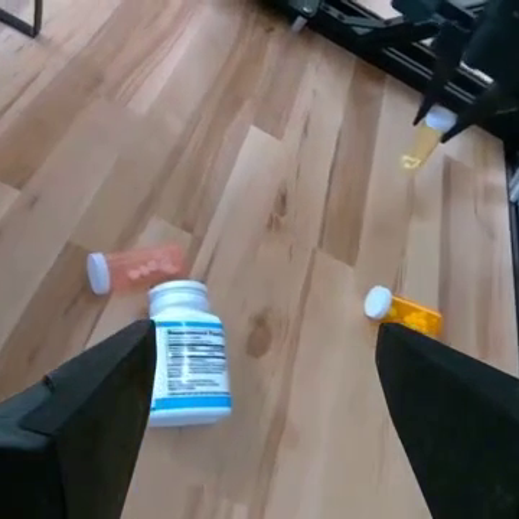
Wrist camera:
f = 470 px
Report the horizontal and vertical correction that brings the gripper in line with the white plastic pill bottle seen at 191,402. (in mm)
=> left: 34 mm / down: 108 mm
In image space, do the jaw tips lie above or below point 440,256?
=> below
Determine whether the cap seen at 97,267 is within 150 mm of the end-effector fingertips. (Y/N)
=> N
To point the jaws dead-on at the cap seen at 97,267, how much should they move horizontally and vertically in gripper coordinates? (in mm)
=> left: 97 mm / down: 48 mm
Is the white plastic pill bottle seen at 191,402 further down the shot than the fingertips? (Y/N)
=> Y
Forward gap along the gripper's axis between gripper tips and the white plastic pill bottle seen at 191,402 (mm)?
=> roughly 123 mm
